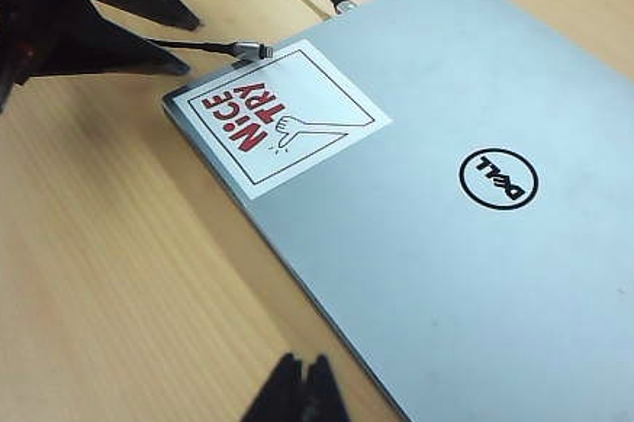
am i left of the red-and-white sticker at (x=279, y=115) No
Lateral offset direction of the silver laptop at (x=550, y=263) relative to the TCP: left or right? It's right for the silver laptop at (x=550, y=263).
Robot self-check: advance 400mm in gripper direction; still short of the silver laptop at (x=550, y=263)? No
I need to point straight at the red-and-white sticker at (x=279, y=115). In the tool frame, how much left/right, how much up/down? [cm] It's 4.7cm to the left and 10.4cm down.
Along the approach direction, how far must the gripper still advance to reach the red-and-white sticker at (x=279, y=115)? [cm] 25.3cm ahead.
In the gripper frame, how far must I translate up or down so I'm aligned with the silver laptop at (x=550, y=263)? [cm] Move 13.1cm down.
